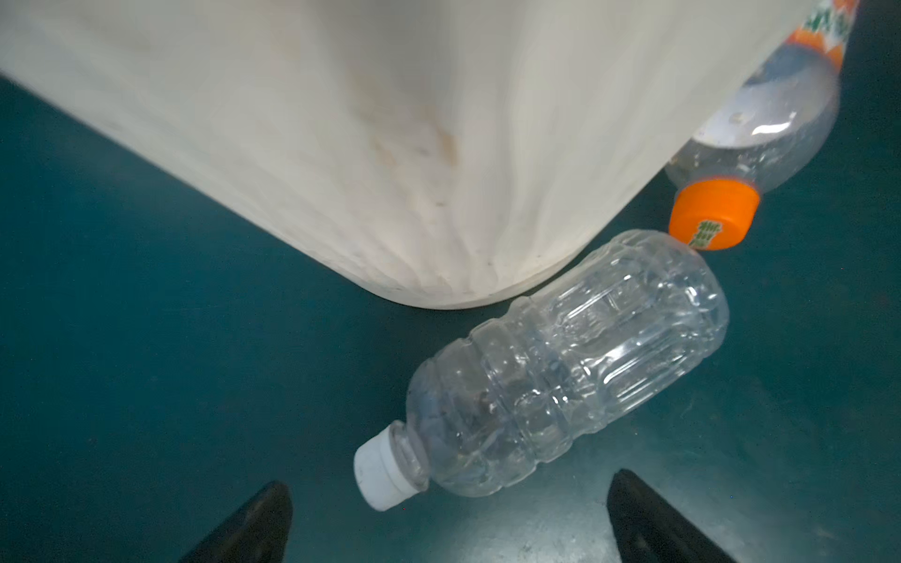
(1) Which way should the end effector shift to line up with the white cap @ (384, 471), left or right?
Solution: left
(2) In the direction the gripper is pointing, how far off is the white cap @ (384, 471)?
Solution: 27 millimeters
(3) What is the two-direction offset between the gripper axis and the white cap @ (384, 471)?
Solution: 23 millimeters to the left, 26 millimeters down
